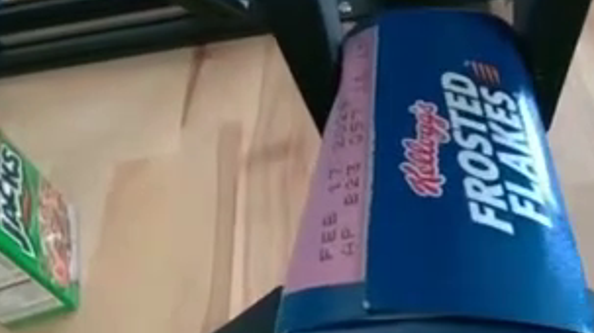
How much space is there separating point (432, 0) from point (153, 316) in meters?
0.272

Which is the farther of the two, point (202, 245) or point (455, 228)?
point (202, 245)

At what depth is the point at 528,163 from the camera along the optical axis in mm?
93

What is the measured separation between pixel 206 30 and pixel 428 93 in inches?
16.07

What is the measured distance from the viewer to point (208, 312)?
1.162ft

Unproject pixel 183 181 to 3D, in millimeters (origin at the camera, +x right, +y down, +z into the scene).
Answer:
(-71, 10, 418)

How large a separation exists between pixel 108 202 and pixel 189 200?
0.179 ft

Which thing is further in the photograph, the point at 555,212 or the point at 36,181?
the point at 36,181

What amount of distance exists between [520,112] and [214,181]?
1.059ft

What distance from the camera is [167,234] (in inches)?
15.52

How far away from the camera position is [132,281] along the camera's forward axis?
380 mm

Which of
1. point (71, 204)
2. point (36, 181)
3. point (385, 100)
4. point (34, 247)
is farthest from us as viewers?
point (71, 204)

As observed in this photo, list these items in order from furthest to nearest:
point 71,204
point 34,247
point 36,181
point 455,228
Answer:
point 71,204, point 36,181, point 34,247, point 455,228

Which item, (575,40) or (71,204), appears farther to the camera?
(71,204)

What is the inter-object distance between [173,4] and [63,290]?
0.244m

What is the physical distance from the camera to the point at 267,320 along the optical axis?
3.46 inches

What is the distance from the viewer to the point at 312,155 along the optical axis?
405mm

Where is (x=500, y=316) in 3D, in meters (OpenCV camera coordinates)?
(0.024, 0.018, 0.072)

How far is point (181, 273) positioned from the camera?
37.4cm

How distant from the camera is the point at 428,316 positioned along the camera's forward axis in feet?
0.240

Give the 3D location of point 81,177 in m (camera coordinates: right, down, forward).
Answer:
(-0.141, 0.008, 0.442)

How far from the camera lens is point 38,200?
0.371m

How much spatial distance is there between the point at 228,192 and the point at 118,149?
0.310 feet
